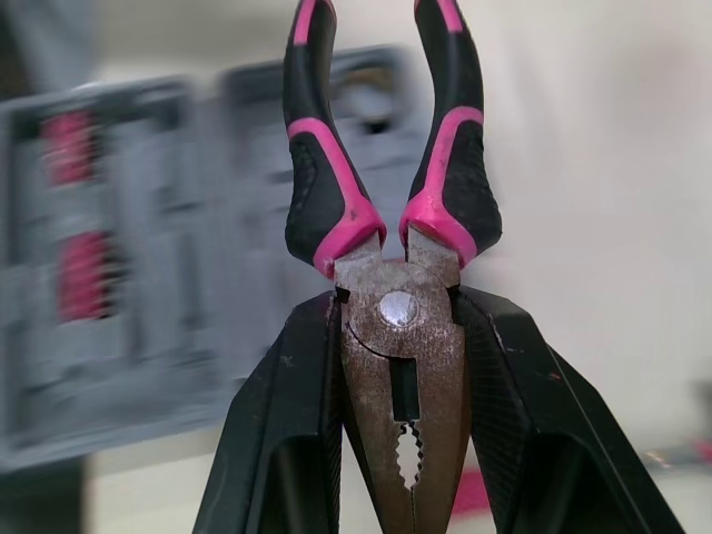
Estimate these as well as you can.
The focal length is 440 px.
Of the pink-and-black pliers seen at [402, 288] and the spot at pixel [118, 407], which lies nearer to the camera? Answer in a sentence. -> The pink-and-black pliers seen at [402, 288] are in front.
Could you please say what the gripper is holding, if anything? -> Pink-and-black pliers
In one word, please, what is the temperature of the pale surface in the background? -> Unknown
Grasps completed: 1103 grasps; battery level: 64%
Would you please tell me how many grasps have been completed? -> 1103 grasps
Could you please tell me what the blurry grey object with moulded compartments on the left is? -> It is an open tool case with some pink items in it.
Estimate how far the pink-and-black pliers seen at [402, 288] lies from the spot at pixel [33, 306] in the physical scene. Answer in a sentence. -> It's about 22.7 cm.
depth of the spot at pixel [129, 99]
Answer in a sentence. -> The depth is 25.6 cm.
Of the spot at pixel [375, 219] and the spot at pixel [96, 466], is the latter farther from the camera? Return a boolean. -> True
